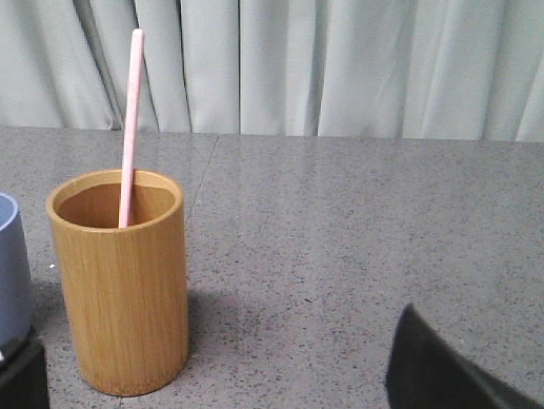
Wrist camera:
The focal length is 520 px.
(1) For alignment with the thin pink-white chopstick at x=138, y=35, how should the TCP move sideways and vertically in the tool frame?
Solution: left by 47 millimetres / up by 69 millimetres
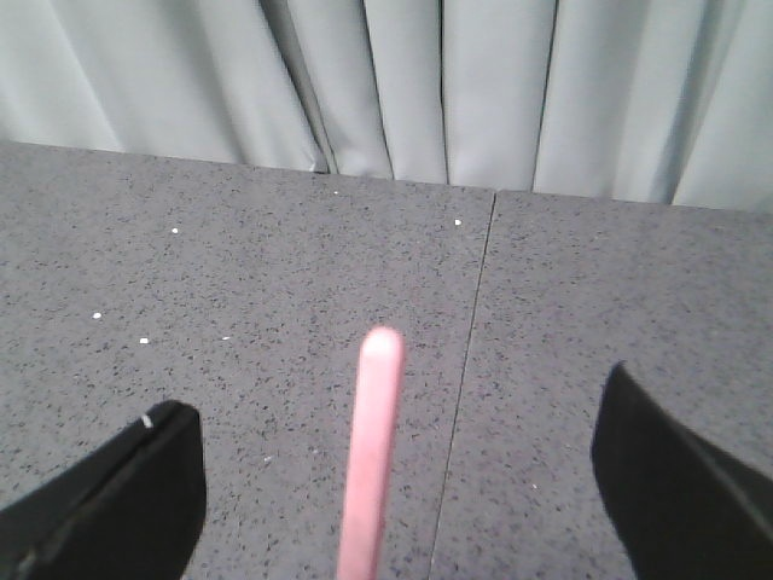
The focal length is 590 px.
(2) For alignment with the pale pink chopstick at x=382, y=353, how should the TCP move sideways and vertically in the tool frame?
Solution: left by 3 millimetres / up by 22 millimetres
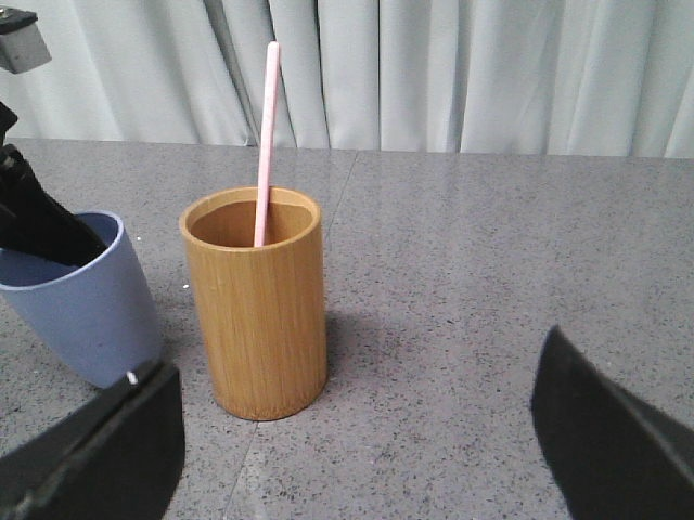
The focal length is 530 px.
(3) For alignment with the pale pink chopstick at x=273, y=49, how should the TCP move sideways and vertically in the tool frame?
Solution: left by 48 millimetres / up by 69 millimetres
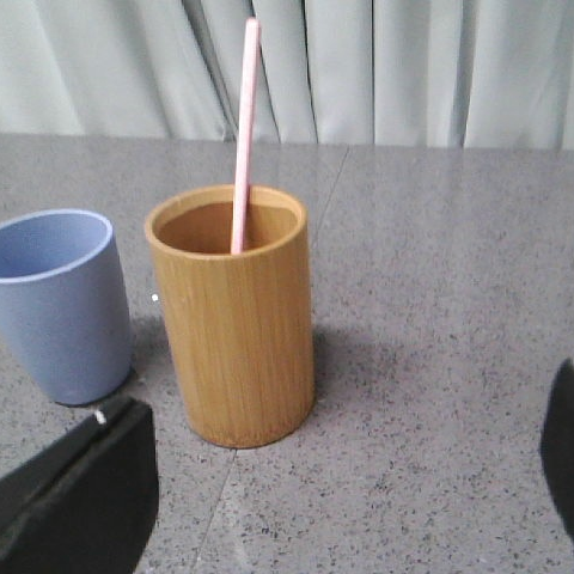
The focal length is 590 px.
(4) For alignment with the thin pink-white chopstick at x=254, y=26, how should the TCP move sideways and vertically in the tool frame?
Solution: left by 47 millimetres / up by 83 millimetres
